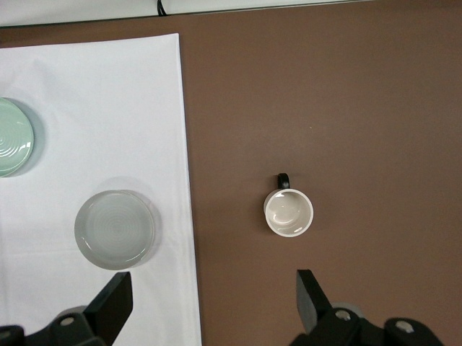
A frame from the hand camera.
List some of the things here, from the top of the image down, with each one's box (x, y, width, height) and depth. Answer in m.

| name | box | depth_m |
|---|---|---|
| white cloth | [0, 34, 201, 312] | 0.648 |
| green plate | [0, 98, 34, 79] | 0.644 |
| white mug | [263, 173, 50, 64] | 0.631 |
| clear glass plate | [74, 190, 80, 80] | 0.645 |

